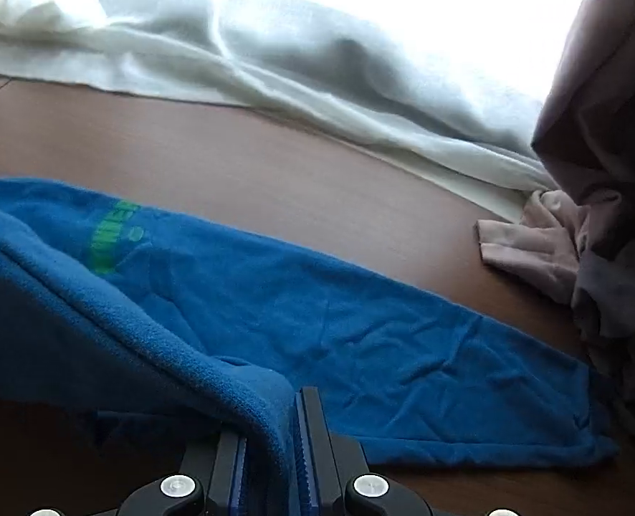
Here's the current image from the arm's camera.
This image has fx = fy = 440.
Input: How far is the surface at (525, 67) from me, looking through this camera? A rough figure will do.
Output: 42 centimeters.
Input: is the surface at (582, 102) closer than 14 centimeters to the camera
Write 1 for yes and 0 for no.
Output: 0
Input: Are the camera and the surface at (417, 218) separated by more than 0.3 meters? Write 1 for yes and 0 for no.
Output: 1
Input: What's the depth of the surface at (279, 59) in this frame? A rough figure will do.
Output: 48 centimeters.
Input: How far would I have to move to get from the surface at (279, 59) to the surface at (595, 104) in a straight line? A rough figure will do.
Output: 35 centimeters.
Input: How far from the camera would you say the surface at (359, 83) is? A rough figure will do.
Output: 50 centimeters.
